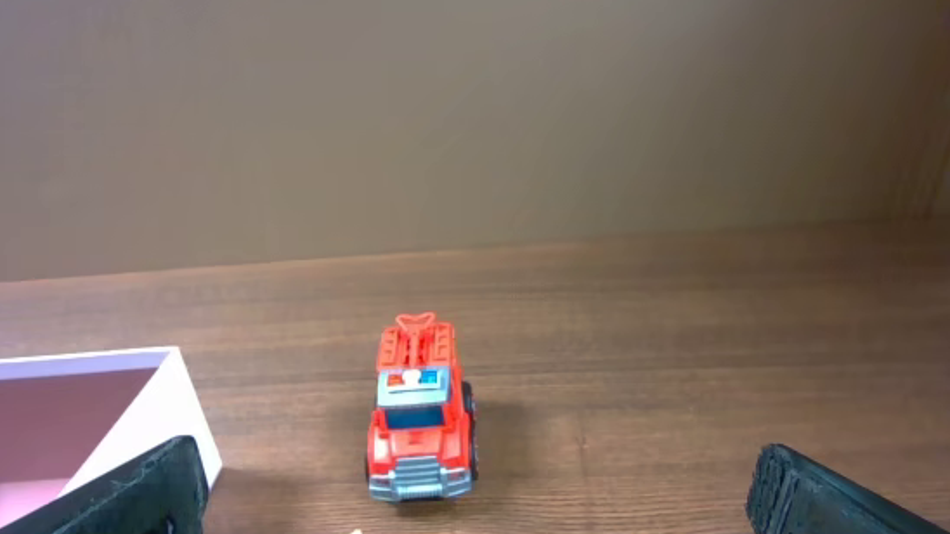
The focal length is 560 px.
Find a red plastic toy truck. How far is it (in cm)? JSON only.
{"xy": [420, 458], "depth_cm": 29.8}
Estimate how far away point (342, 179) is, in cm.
59.4
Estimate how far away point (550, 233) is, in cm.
62.8
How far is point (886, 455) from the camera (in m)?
0.328
